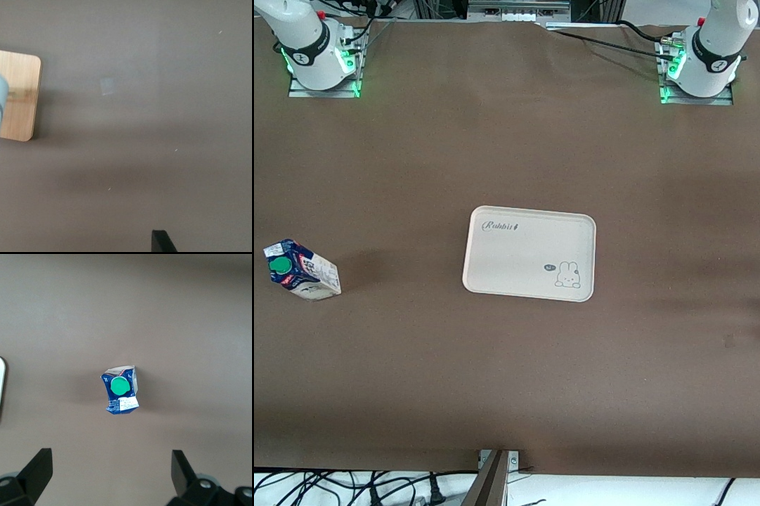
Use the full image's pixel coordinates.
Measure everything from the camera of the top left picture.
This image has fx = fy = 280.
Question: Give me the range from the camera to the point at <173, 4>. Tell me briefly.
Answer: 20.0 inches from the camera.

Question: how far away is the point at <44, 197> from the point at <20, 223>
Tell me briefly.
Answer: Around 3.0 inches, point to point.

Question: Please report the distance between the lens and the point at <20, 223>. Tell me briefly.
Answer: Maybe 21.4 inches.

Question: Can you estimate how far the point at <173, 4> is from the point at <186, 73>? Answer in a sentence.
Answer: That's roughly 4.7 inches.

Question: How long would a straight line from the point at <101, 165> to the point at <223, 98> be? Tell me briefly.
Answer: Somewhere around 10.0 inches.

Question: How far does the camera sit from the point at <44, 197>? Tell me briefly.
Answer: 21.2 inches from the camera.

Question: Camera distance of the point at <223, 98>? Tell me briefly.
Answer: 21.0 inches, roughly.

